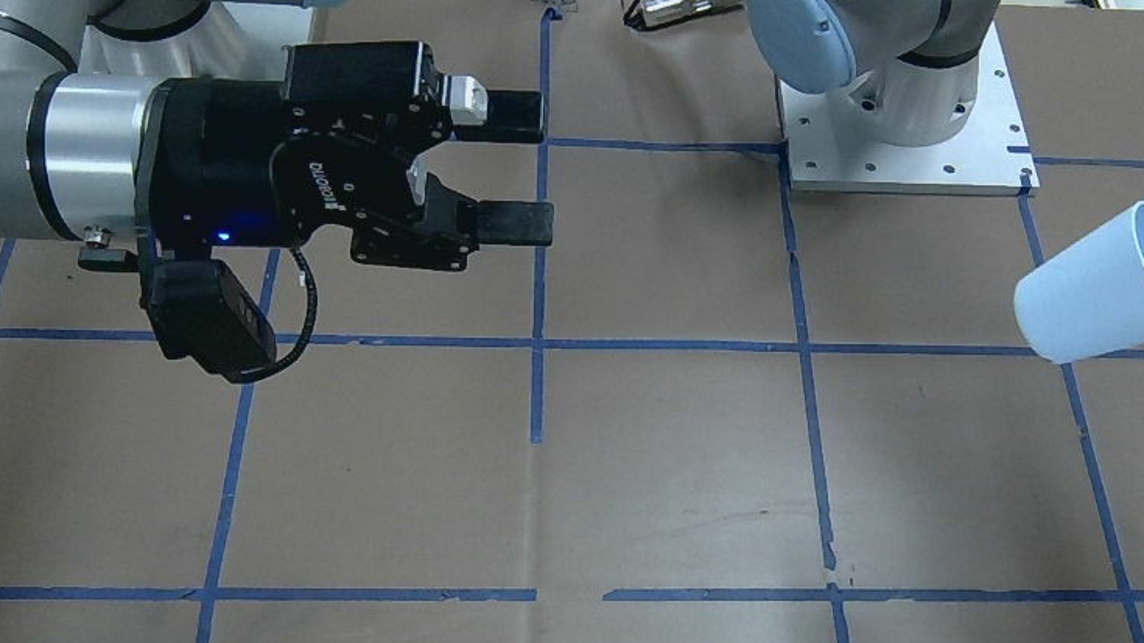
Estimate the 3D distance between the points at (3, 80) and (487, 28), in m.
0.76
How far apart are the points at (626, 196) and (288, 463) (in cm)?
41.2
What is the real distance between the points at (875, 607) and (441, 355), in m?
0.43
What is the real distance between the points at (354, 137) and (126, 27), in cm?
65.6
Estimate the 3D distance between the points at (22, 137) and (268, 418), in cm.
46.8
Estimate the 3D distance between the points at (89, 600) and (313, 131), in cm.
52.7
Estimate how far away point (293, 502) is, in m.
0.89
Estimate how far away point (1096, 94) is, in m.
1.16
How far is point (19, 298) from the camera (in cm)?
97.2
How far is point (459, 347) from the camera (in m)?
0.96
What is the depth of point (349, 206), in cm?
51.3
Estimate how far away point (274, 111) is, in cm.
47.0
